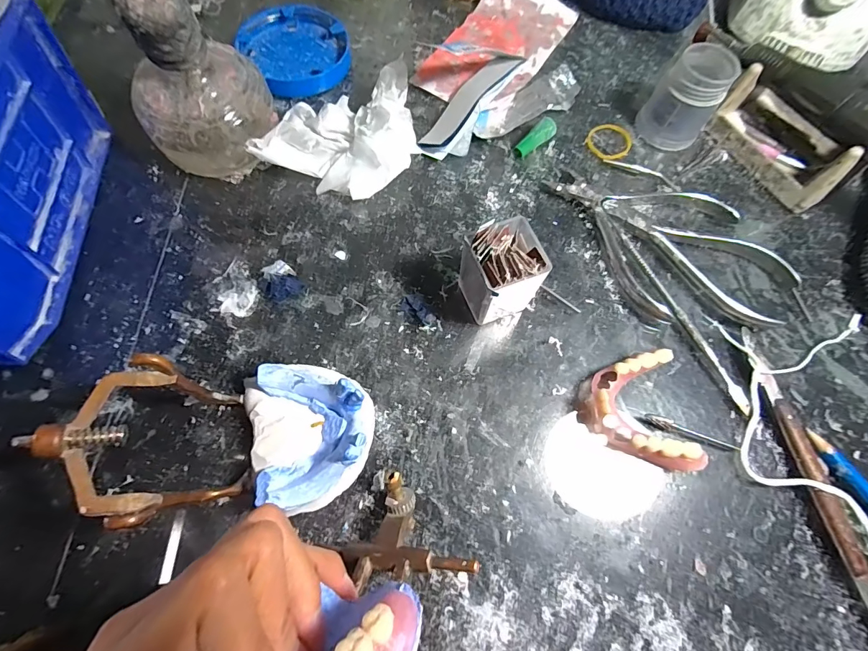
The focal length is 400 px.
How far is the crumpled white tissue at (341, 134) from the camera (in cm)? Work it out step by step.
Opposite edges: (247, 151), (407, 80)
Actual span ≈ 11.3 cm
Apparent span = √((407 - 247)² + (151 - 80)²) = 175 px
Distance from the camera = focal length × actual span / apparent span = 400 × 11.3 / 175 = 25.8 cm
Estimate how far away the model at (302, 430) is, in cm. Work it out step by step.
Opposite edges: (305, 364), (305, 513)
Actual span ≈ 7.2 cm
Apparent span = 513 - 364 = 149 px
Distance from the camera = focal length × actual span / apparent span = 400 × 7.2 / 149 = 19.3 cm
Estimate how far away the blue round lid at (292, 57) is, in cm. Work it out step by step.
Opposite edges: (233, 45), (350, 46)
Actual span ≈ 8.6 cm
Apparent span = √((350 - 233)² + (46 - 45)²) = 117 px
Distance from the camera = focal length × actual span / apparent span = 400 × 8.6 / 117 = 29.4 cm
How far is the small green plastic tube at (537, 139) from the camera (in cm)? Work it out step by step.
Opposite edges: (518, 157), (554, 120)
Actual span ≈ 3.6 cm
Apparent span = √((554 - 518)² + (157 - 120)²) = 52 px
Distance from the camera = focal length × actual span / apparent span = 400 × 3.6 / 52 = 27.7 cm
